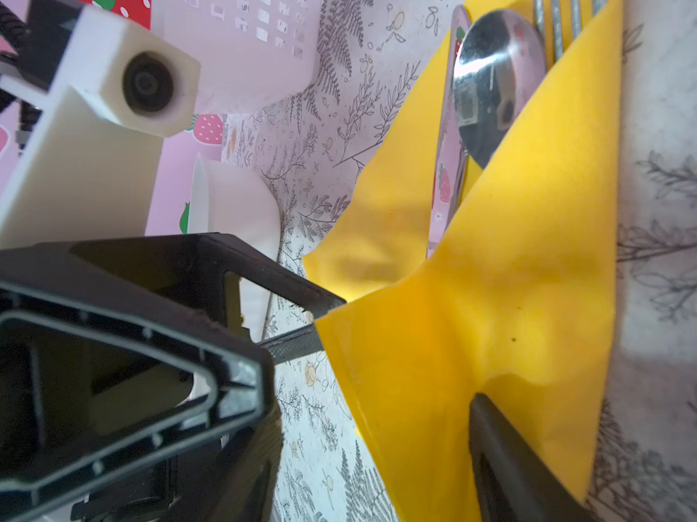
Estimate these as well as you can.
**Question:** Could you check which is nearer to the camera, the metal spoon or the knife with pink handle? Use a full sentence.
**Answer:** Between the metal spoon and the knife with pink handle, the one that comes first in depth is the metal spoon.

